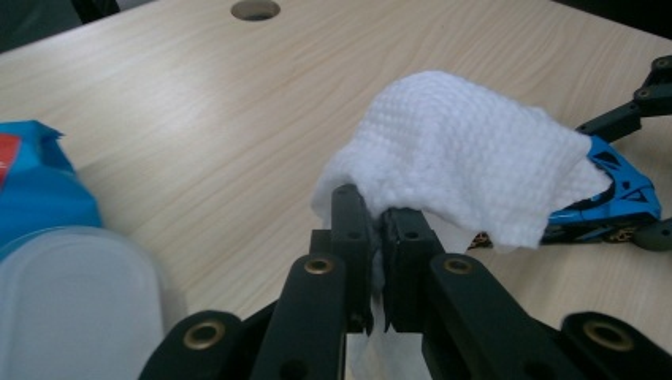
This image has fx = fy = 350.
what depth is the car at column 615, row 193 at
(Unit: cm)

About 18.8 cm.

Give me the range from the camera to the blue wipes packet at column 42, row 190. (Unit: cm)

About 15.2 cm.

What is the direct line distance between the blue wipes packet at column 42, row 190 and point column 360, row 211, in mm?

About 152 mm.

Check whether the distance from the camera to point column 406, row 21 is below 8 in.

Nope.

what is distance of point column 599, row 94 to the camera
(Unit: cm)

About 28.3 cm.

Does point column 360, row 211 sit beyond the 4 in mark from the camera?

Nope.

